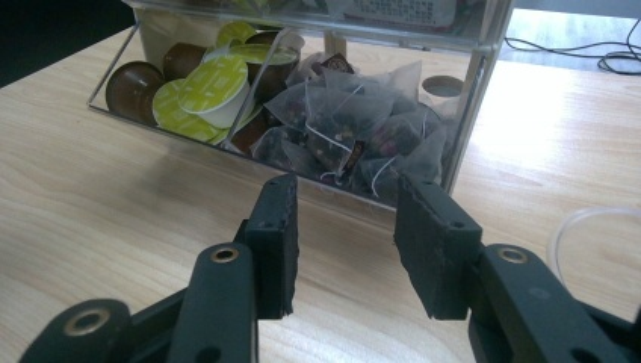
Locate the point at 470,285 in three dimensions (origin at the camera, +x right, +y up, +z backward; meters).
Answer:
(0.034, -0.023, -0.074)

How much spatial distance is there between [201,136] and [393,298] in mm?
169

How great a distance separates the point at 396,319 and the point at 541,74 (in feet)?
1.155

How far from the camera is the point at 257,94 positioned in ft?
0.760

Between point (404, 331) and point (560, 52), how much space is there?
6.659 feet

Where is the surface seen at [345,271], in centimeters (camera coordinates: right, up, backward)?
(1.7, -6.1, -22.2)

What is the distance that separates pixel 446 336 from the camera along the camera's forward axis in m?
0.189

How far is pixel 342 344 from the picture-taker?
19.0 cm

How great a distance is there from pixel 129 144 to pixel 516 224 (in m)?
0.360

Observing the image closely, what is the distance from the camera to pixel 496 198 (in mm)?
258

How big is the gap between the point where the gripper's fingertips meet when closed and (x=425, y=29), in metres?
0.106

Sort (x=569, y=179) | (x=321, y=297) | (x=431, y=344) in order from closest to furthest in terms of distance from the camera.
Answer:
(x=431, y=344) → (x=321, y=297) → (x=569, y=179)

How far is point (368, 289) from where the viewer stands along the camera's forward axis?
21.2cm

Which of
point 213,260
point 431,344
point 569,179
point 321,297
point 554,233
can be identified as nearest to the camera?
point 213,260

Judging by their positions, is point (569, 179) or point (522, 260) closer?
point (522, 260)

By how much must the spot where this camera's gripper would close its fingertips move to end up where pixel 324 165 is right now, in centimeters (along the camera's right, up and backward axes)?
(-0.6, 1.7, -10.3)

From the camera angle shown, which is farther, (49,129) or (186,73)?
(49,129)

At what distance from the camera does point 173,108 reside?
0.773 feet

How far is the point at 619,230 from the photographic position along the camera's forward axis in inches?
9.10

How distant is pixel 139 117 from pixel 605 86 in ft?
1.531

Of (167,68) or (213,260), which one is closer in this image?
(213,260)

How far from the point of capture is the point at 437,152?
185 millimetres

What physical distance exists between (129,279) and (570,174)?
0.352 m

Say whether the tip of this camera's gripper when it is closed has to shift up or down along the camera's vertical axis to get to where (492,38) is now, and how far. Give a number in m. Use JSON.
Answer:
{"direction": "up", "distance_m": 0.075}

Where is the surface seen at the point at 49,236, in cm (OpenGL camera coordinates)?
(-21.5, -4.4, -25.9)

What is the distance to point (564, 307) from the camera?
0.054 m

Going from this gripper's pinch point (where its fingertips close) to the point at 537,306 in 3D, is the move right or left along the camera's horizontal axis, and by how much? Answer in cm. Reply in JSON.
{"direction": "right", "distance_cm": 2.8}
